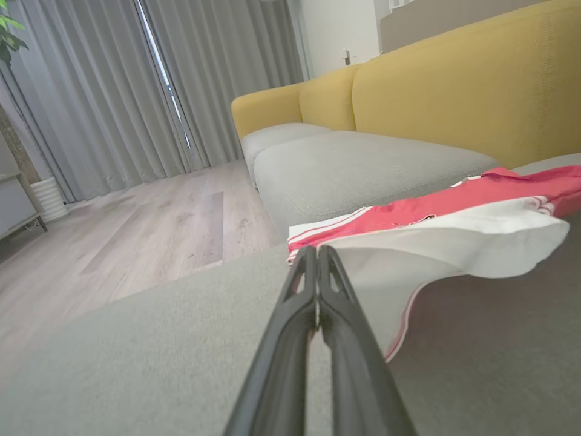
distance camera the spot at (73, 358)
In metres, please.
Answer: Approximately 0.328 metres
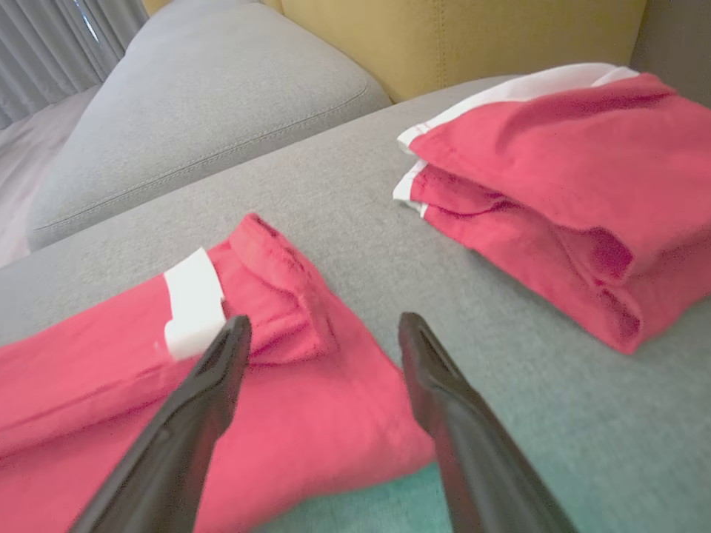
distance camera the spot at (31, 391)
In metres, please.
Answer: Approximately 0.142 metres
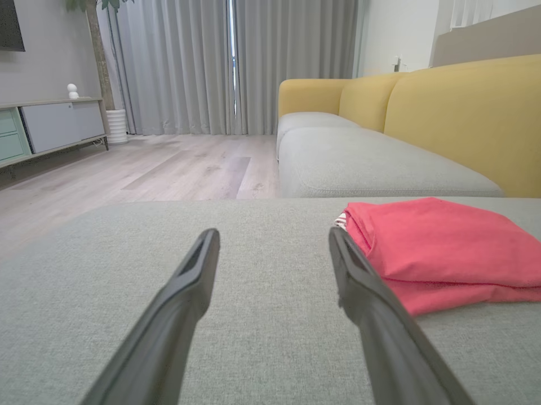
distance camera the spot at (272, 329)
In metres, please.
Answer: Approximately 0.219 metres
